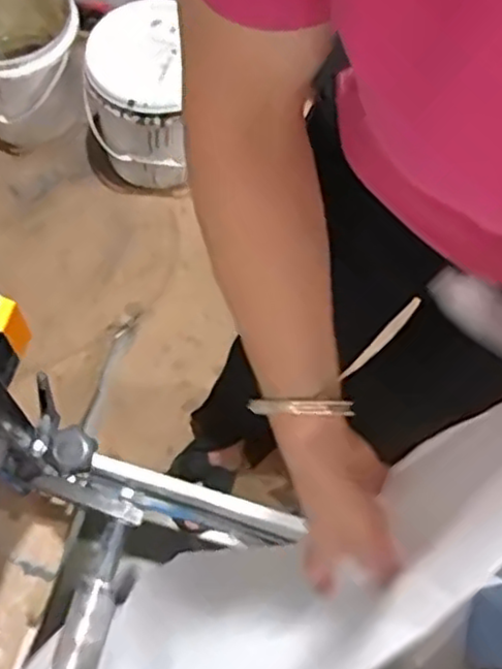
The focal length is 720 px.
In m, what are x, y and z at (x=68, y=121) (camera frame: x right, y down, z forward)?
(-0.397, -0.462, 1.506)

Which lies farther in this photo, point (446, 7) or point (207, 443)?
point (207, 443)

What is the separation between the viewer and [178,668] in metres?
0.627

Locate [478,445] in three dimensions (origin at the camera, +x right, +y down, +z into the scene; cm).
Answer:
(13.1, 6.4, 44.5)

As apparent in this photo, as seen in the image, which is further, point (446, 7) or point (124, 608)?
point (124, 608)

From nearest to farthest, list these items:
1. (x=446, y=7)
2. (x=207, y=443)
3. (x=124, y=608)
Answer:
(x=446, y=7)
(x=124, y=608)
(x=207, y=443)

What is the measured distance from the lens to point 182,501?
1.006 m

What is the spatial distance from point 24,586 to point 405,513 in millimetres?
604

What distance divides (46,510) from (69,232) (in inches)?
25.16

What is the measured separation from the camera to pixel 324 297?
17.45 inches

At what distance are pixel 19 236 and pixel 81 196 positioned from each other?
0.512 feet

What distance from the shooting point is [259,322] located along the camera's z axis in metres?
0.439

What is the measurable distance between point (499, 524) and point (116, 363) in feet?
3.284

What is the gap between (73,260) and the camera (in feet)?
4.511

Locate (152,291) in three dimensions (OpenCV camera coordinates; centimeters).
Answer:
(-19.6, -8.4, 138.5)

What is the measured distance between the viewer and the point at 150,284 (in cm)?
139.1

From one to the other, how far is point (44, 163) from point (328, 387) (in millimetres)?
1205

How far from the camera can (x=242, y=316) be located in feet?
1.439

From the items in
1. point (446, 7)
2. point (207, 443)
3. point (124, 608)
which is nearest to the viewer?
point (446, 7)

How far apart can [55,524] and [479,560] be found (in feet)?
2.149

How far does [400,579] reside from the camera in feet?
1.450

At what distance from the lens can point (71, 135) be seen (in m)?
1.510
